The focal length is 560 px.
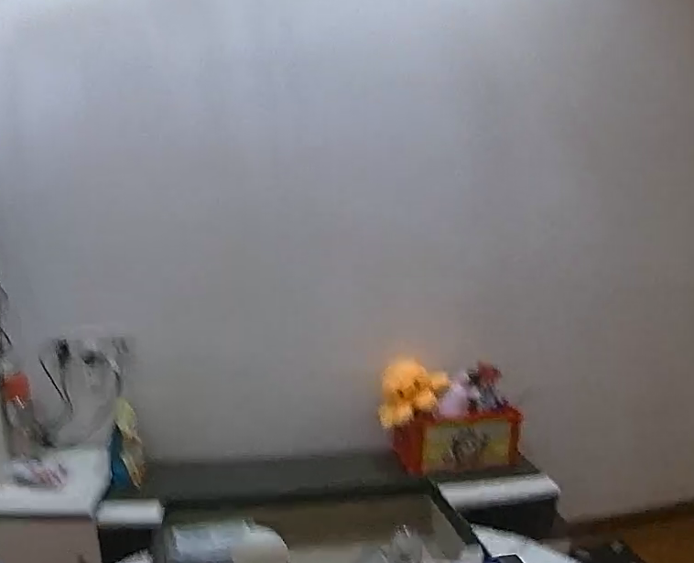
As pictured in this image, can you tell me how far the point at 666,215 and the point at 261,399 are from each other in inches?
60.10

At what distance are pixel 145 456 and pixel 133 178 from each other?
2.576 ft

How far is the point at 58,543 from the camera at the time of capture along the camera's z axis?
1.07 metres

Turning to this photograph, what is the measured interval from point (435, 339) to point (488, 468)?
39.6cm

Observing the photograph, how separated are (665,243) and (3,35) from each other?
7.260ft

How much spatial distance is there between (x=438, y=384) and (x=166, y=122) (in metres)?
1.01

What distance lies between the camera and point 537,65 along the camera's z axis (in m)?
1.66

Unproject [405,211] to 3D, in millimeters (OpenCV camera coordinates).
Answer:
(166, -201, 1584)

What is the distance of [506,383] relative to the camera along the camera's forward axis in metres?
1.67

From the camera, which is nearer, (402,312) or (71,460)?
(71,460)

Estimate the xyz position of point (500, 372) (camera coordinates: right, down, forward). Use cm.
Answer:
(47.1, 25.7, 166.3)

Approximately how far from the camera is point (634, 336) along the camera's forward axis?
69.27 inches

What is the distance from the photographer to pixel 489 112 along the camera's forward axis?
1.63m

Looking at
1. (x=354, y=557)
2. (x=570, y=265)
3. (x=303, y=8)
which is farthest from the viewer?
(x=570, y=265)

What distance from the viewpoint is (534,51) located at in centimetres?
165.6

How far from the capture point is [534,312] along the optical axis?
167.6 cm

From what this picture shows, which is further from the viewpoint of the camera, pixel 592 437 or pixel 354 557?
pixel 592 437

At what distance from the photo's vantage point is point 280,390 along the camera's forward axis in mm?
1536

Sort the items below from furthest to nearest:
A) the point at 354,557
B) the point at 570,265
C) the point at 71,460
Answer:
1. the point at 570,265
2. the point at 71,460
3. the point at 354,557

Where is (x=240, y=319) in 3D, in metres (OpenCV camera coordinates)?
(-0.288, 0.100, 1.506)

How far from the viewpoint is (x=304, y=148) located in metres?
1.52

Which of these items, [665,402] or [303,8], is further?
[665,402]

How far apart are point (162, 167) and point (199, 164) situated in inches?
3.90
